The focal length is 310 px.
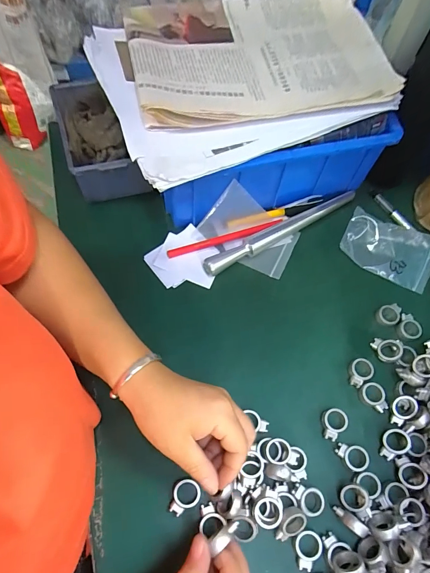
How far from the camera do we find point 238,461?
0.22 meters

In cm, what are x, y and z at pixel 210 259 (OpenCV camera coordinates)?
(-0.4, -2.2, 38.9)

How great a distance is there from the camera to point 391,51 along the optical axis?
44.6 centimetres

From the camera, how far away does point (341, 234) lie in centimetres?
43.8

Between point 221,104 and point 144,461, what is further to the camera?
point 221,104

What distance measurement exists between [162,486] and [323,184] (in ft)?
1.36

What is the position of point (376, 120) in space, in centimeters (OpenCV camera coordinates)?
(18.3, -17.2, 40.8)

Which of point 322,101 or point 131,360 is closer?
point 131,360

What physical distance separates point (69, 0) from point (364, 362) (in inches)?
92.96

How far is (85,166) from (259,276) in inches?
9.34

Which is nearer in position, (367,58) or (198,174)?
(198,174)

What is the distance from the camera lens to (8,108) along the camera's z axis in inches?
64.51

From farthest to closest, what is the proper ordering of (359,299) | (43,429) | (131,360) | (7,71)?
(7,71)
(359,299)
(131,360)
(43,429)

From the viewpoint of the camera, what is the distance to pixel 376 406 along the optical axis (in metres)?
0.31

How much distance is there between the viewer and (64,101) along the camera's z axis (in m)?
0.48

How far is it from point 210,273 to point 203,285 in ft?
0.06

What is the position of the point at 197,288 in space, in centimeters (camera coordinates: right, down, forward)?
(-2.1, 1.1, 38.7)

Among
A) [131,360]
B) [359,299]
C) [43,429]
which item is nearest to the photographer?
[43,429]

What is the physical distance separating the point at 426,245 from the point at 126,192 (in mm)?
399

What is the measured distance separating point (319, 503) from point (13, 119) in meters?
1.97

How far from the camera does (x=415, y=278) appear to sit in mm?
410

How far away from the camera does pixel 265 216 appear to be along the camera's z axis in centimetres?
44.4

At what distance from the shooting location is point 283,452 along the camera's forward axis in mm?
278
